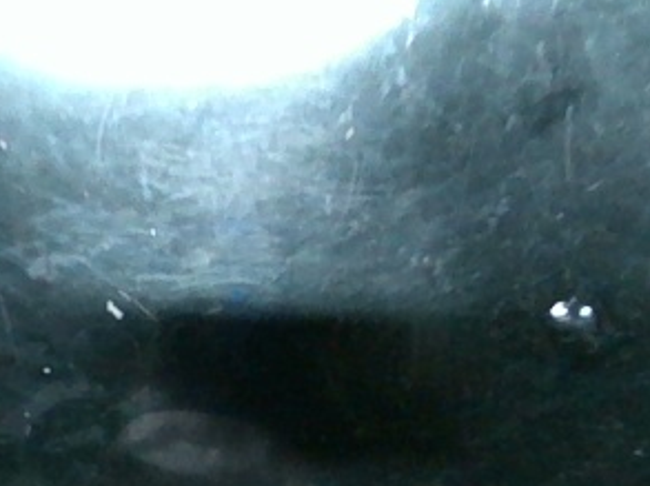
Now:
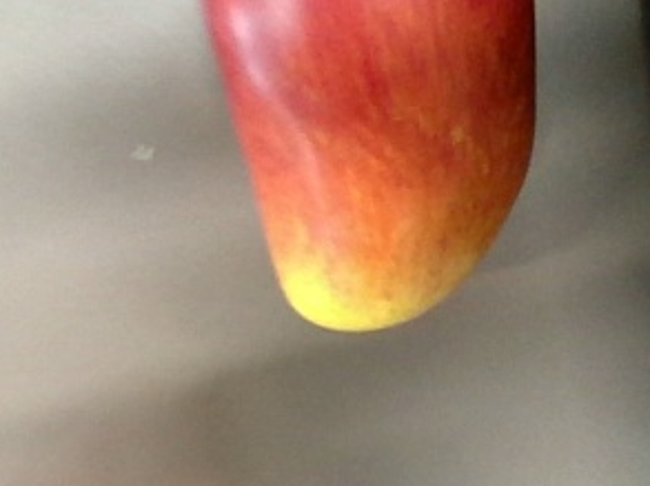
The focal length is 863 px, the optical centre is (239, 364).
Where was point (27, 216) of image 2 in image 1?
out of view
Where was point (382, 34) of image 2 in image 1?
out of view
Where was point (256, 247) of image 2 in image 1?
out of view
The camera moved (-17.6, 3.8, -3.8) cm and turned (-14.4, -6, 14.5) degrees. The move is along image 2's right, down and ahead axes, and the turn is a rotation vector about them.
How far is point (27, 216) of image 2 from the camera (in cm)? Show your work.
Match in image 1: out of view, so can't triangulate
Depth: about 22.4 cm
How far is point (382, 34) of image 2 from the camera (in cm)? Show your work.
Match in image 1: out of view, so can't triangulate
Depth: about 15.0 cm
